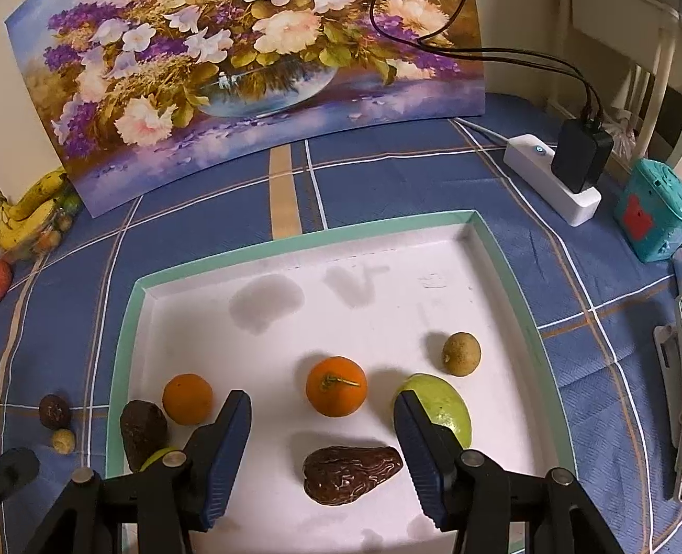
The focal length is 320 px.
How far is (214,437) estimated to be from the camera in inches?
3.18

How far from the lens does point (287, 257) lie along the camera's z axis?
0.25m

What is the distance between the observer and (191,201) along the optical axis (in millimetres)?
337

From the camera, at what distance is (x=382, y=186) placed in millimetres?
301

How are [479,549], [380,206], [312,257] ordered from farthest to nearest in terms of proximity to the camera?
[380,206] → [312,257] → [479,549]

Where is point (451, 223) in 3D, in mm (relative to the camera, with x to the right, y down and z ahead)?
(87, -44, 242)

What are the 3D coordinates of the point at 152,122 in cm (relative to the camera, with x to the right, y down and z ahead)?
(-22.9, -20.3, 31.9)

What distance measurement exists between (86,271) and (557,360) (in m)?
0.49

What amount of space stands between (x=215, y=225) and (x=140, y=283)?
9.4 centimetres

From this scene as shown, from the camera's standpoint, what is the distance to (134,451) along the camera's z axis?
157 millimetres

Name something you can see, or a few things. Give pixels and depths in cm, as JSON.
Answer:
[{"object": "small brownish round fruit", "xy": [461, 354], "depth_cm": 17.7}]

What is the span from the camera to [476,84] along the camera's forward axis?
13.61 inches

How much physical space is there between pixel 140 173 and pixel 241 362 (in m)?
0.32

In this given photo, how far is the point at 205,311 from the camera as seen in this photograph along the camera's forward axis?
0.801ft

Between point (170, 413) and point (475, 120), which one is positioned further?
point (475, 120)

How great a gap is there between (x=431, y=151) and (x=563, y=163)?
5.80 inches

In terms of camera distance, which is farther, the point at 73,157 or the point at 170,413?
the point at 73,157

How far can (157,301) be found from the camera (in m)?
0.26
